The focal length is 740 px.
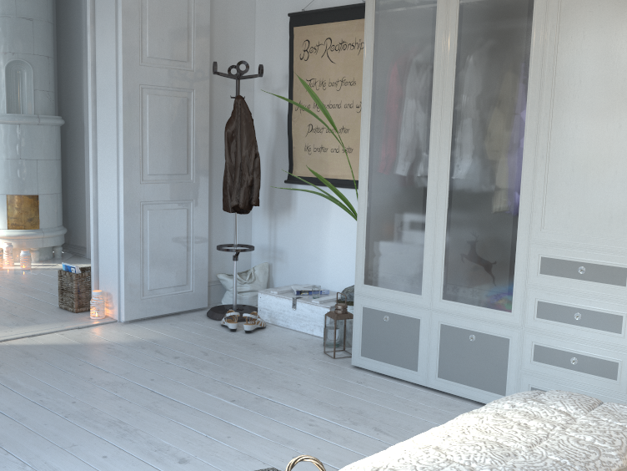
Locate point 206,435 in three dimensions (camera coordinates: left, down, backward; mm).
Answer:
(426, 795, -2919)

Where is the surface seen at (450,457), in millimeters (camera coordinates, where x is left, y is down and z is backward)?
(-246, 398, -1316)

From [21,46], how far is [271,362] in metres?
4.26

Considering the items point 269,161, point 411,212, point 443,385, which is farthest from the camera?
point 411,212

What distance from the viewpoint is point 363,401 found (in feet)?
11.1

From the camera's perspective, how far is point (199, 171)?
496 centimetres

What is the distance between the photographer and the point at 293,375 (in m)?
3.72

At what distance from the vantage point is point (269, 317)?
4.78 m

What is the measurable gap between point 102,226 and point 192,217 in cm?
58

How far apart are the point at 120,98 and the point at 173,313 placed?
1.45m

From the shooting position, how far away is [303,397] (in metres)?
3.39

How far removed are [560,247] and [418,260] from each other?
3.18 meters

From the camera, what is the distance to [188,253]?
497 centimetres

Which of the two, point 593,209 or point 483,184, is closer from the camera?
point 593,209

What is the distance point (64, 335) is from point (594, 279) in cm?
298

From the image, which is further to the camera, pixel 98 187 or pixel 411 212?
pixel 411 212

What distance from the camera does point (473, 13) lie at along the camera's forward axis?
245 inches

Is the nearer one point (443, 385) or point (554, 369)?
point (554, 369)

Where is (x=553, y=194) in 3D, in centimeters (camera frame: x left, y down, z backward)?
(-99, -17, -307)

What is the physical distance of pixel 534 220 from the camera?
10.3 feet

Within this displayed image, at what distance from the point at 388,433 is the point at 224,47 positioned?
3117mm

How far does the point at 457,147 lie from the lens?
598 cm

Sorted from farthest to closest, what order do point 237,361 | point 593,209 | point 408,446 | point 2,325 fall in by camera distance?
point 2,325, point 237,361, point 593,209, point 408,446
